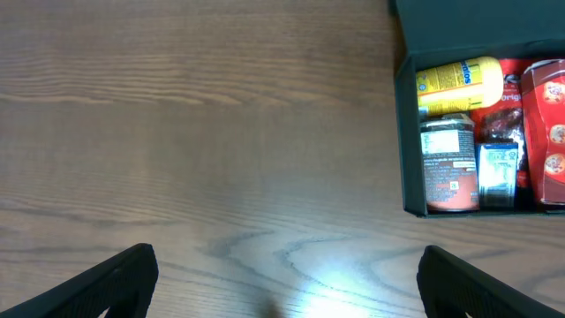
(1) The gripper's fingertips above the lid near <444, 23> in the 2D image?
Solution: no
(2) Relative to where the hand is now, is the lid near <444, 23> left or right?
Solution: right
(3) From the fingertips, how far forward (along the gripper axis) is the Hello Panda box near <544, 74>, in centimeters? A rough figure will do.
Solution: 23 centimeters
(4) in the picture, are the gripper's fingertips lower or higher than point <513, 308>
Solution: higher
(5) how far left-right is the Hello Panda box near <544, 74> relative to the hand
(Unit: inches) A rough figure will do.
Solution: 10 inches to the right
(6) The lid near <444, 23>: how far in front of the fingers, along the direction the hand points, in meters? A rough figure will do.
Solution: 0.29 meters
